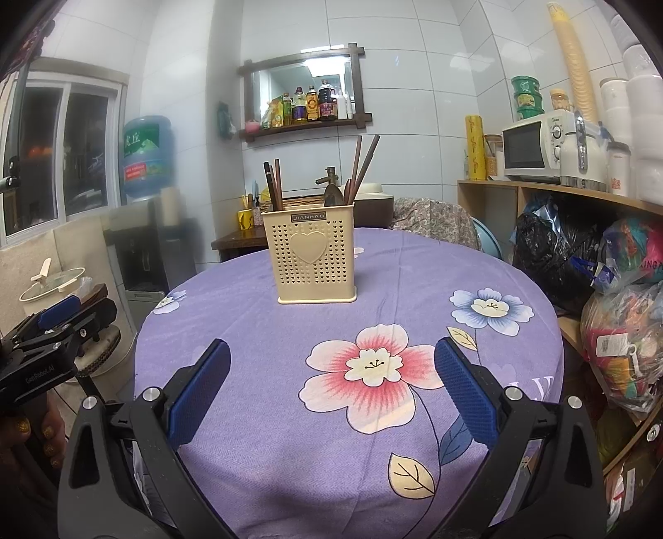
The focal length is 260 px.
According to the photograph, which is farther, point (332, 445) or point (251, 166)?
point (251, 166)

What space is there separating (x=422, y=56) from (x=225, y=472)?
6.054ft

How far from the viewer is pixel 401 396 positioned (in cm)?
21.2

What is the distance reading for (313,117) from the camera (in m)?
1.214

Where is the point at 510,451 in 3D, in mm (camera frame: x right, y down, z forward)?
(45, 47, 40)

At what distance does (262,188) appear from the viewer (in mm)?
1440

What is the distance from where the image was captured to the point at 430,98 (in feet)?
3.871

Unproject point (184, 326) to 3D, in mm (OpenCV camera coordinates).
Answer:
(-241, 96, 359)

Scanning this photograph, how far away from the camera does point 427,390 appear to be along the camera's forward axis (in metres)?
0.213

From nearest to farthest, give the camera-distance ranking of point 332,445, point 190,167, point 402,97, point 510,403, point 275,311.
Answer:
point 510,403
point 332,445
point 275,311
point 190,167
point 402,97

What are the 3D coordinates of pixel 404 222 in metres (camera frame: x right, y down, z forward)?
(0.299, -0.187, 1.021)

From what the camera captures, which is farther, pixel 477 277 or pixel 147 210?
pixel 147 210

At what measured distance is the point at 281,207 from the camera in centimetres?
41.6

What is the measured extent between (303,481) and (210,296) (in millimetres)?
413

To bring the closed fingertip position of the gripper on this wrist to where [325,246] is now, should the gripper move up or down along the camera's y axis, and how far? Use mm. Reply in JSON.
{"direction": "up", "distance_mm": 67}

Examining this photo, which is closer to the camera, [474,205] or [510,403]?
[510,403]

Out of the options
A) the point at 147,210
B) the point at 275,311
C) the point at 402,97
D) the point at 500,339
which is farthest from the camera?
the point at 402,97

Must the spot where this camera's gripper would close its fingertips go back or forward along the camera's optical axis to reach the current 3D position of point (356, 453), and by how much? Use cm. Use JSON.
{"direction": "forward", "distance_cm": 2.9}

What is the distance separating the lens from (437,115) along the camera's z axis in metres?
1.210

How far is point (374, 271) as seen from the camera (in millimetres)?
531

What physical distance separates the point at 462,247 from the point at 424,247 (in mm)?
112

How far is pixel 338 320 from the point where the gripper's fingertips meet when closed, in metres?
0.234

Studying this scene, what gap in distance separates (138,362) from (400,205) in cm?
114.3

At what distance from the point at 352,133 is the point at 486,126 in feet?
2.644

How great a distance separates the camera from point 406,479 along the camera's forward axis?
12.8 centimetres

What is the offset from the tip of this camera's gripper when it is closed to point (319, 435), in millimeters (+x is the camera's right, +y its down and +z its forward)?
(-12, 103, 49)

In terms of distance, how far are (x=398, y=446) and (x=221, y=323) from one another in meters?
0.310
